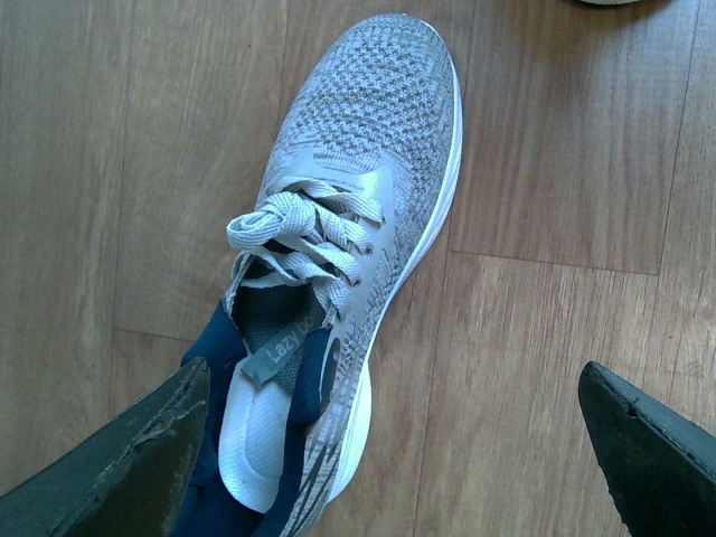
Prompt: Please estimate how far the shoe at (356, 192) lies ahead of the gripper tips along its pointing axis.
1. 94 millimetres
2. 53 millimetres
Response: 1

